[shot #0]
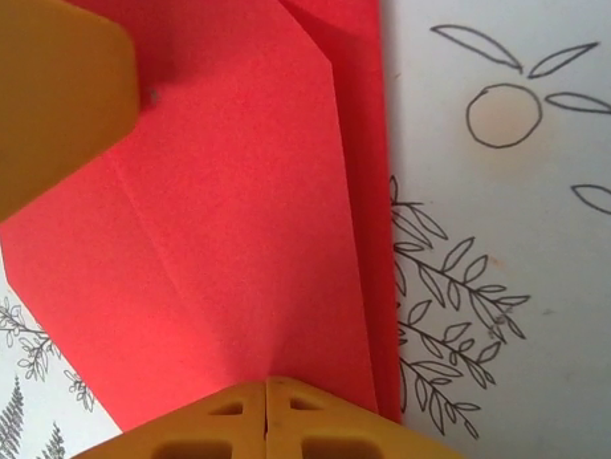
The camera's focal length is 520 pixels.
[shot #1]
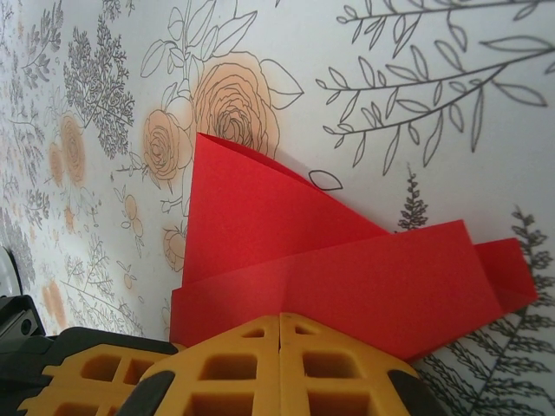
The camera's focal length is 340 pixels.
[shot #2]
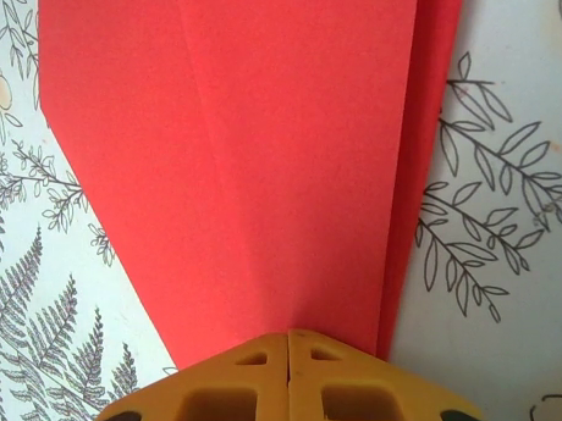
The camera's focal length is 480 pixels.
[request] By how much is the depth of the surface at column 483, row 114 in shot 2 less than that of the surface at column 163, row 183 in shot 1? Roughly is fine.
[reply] 6 cm.
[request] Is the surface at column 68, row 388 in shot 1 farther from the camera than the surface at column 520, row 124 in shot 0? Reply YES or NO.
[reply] YES.
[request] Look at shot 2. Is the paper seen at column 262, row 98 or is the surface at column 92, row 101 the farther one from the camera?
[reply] The surface at column 92, row 101.
